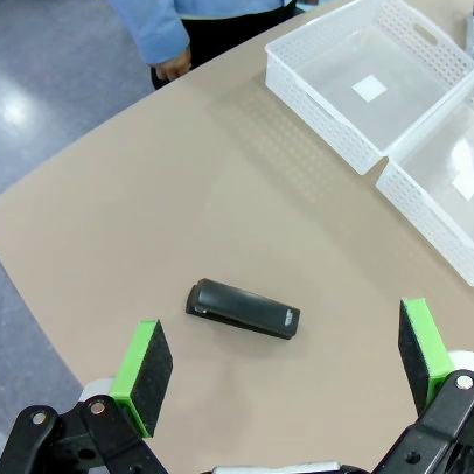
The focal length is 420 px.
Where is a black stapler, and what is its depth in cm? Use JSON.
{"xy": [243, 309], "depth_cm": 41.3}
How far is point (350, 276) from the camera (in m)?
0.496
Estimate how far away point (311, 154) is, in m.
0.561
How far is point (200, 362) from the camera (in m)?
0.430
